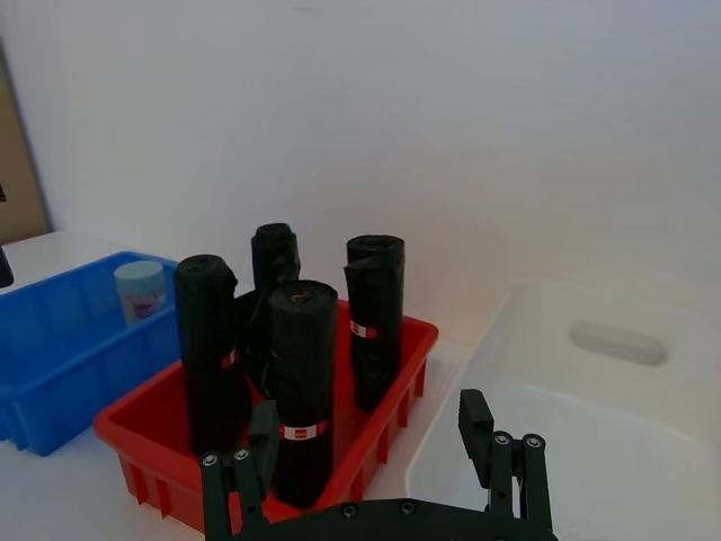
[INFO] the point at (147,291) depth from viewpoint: 47.9 centimetres
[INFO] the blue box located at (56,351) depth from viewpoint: 48.3 centimetres
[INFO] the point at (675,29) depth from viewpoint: 33.7 centimetres
